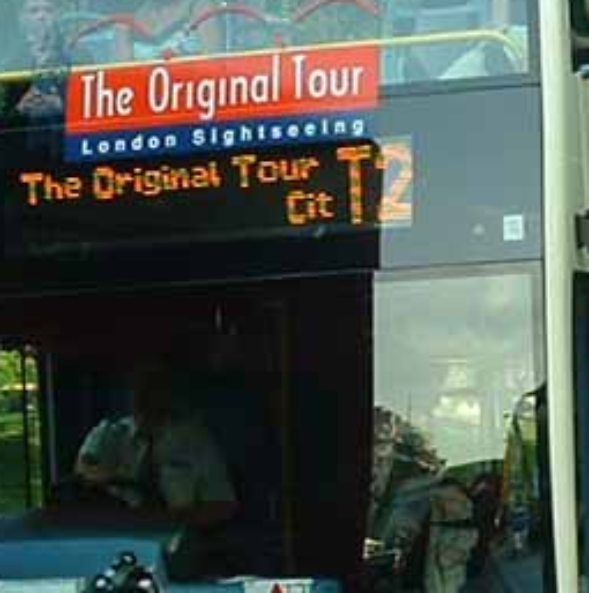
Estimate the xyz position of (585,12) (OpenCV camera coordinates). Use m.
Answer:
(0.98, -0.95, 9.82)

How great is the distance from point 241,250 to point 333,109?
550 millimetres

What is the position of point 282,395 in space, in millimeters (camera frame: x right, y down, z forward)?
(-37, 323, 9555)

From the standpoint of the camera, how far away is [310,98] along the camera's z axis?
9.61 meters

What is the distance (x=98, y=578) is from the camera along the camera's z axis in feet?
31.3

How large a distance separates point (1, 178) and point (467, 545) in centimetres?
200

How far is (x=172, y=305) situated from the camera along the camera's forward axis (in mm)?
9673

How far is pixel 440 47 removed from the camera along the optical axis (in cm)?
957

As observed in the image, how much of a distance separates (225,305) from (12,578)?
113 centimetres

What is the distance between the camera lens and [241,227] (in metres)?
9.59

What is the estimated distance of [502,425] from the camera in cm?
937

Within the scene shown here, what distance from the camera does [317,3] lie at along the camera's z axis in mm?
9759

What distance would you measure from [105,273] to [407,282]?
1029 mm

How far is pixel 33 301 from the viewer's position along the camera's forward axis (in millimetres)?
9802

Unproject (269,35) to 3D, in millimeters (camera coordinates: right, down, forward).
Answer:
(-85, -871, 9804)

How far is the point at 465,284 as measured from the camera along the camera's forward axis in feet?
30.8

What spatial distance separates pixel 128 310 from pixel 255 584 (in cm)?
103

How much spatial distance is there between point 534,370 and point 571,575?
67 centimetres
